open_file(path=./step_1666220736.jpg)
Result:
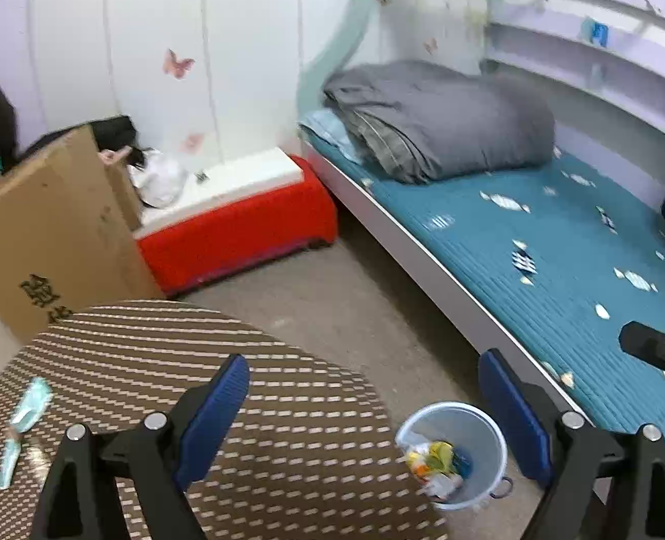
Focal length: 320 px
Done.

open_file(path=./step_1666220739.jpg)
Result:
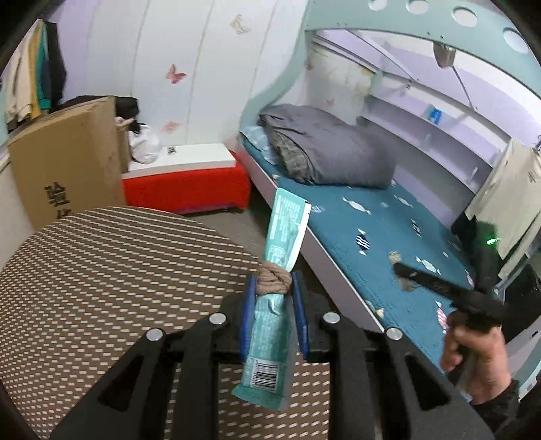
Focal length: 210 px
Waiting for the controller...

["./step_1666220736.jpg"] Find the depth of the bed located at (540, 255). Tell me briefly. Looks like 701 millimeters.
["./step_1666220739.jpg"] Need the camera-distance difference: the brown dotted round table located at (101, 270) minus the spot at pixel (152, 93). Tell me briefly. I'd say -715 millimeters.
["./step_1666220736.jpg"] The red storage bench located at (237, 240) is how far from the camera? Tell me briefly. Around 1173 millimeters.
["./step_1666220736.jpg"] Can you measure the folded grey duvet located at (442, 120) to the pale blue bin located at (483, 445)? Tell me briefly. 939 millimeters or so.
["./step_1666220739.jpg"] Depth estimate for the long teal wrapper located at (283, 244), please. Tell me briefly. I'd estimate 137 millimeters.
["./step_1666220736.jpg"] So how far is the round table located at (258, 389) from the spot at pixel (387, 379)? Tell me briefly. My estimate is 801 millimeters.
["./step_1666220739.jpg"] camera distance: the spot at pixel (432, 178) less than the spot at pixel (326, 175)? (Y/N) N
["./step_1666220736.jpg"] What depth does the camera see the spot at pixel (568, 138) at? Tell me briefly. It's 1190 millimeters away.
